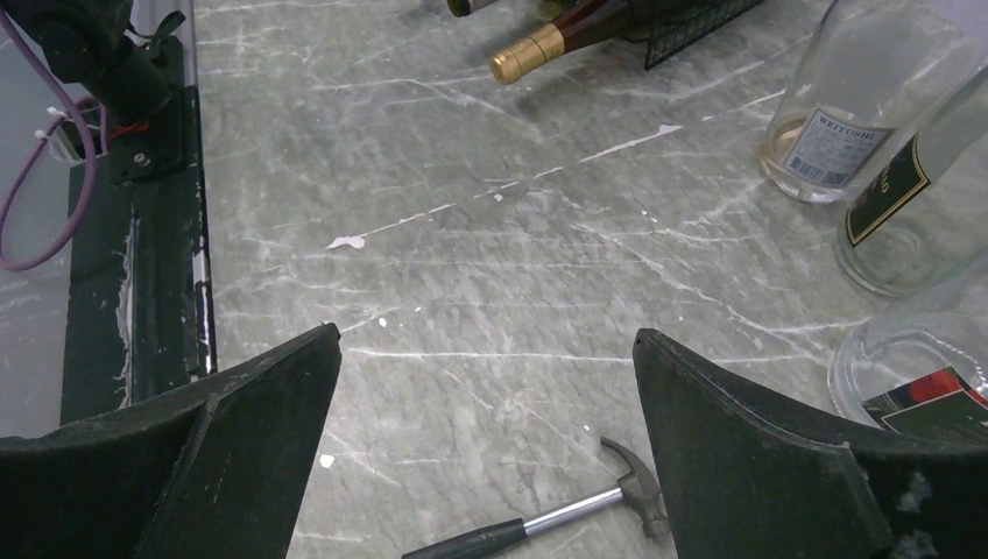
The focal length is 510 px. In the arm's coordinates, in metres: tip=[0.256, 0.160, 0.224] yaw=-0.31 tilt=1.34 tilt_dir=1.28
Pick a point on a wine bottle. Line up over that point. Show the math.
Wine bottle: pixel (914, 227)
Spot straight below the gripper: (526, 449)
Offset right in the picture ≈ 0.241 m
Offset up in the picture ≈ 0.113 m
Picture right, in the arm's axes = (cos(yaw), sin(yaw)) = (cos(-0.31), sin(-0.31)) = (0.952, -0.305)
Picture up, in the arm's axes = (-sin(yaw), cos(yaw)) = (0.305, 0.952)
Move = offset right × picture right + offset up × picture up = 0.241 × (0.952, -0.305) + 0.113 × (0.305, 0.952) = (0.264, 0.034) m
Goal = tip + move = (0.256, 0.160) + (0.264, 0.034) = (0.520, 0.194) m
Length of the move = √(0.264² + 0.034²) = 0.266 m
Lined up before the move (within 0.02 m)? 0.266 ≥ 0.02, so no
